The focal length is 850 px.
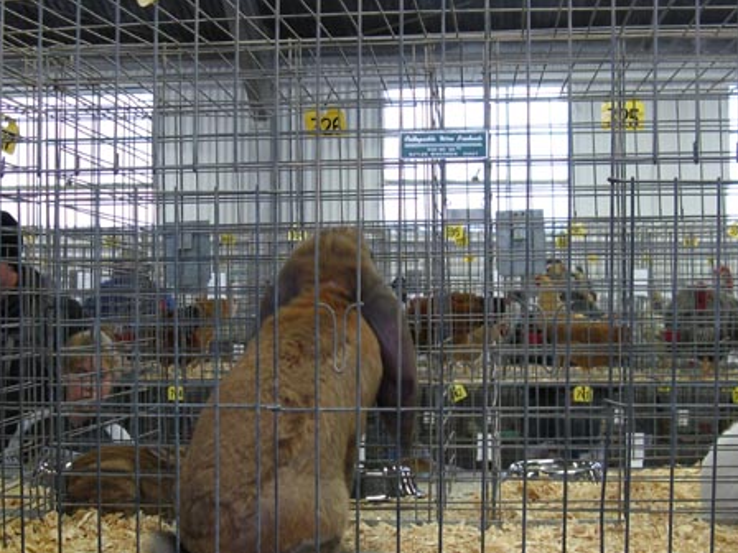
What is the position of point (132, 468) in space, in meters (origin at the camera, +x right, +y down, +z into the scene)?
(-1.02, 0.83, 3.61)

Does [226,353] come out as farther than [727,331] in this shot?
No

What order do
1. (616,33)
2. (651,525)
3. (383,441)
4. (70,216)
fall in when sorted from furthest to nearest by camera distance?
(70,216) > (383,441) > (651,525) > (616,33)

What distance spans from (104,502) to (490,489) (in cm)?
180

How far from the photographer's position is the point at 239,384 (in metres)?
3.13

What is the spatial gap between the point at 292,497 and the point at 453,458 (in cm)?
205

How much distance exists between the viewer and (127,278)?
5.17m

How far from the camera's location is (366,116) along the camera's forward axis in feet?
30.0

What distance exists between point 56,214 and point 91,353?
1006 millimetres

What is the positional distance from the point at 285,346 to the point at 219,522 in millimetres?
803

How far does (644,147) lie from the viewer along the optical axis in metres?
11.5

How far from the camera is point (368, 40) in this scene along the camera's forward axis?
128 inches

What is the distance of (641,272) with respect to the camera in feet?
29.1

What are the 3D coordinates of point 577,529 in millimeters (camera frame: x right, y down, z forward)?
(852, 1036, 3457)

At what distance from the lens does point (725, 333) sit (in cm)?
677

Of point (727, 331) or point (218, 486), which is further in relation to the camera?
point (727, 331)

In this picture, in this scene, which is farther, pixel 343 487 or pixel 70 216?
pixel 70 216

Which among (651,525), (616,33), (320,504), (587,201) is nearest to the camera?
(616,33)

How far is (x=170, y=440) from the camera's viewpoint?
4.44 metres

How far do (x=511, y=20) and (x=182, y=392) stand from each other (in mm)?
7957

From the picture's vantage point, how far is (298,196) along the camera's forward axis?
281 centimetres

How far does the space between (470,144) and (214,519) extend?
1.34 m

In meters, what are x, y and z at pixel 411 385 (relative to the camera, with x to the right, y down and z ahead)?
(0.19, 0.49, 3.80)
